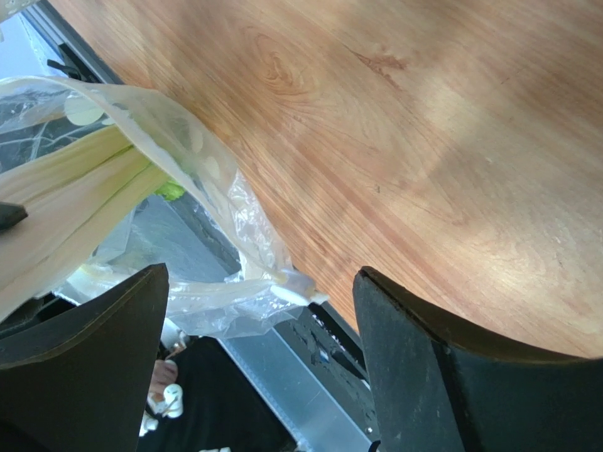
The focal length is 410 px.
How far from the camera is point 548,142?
5.07 inches

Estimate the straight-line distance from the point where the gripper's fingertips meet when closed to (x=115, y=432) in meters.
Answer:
0.07

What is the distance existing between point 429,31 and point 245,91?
12.9 centimetres

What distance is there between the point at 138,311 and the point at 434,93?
4.82 inches

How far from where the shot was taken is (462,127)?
0.15 m

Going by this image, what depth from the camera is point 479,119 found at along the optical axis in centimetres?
14.1

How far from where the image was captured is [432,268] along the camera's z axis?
0.20m

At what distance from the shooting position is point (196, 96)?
0.29 metres

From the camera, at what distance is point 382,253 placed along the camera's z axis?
22.7 cm

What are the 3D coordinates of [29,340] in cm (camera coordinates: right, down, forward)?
(-5.4, 2.3, 7.5)

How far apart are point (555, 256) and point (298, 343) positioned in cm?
30.8

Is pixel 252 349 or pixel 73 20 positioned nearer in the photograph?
pixel 73 20

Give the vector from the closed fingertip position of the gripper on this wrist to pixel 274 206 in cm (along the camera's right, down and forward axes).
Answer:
(-0.5, -3.1, 15.0)

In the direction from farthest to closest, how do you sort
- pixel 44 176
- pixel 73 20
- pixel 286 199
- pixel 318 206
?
pixel 73 20
pixel 286 199
pixel 318 206
pixel 44 176

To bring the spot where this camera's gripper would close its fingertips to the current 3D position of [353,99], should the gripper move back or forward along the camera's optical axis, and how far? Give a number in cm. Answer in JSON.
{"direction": "forward", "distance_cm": 3.0}

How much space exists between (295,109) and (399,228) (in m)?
0.08

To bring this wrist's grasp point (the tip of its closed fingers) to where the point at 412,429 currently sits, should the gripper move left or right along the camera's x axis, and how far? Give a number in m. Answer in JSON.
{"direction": "right", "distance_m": 0.041}

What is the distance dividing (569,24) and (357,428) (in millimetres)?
426

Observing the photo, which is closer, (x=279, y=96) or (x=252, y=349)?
(x=279, y=96)

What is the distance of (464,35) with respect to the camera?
0.422 ft

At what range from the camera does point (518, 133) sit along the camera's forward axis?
13.4 centimetres

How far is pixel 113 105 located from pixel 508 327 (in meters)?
0.21

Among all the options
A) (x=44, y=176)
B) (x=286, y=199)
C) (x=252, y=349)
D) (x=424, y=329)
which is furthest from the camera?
(x=252, y=349)

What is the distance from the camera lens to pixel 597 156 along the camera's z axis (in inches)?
4.79

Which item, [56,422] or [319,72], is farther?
[319,72]

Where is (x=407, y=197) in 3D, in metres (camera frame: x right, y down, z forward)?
(0.047, -0.013, 0.188)

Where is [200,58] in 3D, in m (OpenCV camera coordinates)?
(-0.066, -0.110, 0.257)
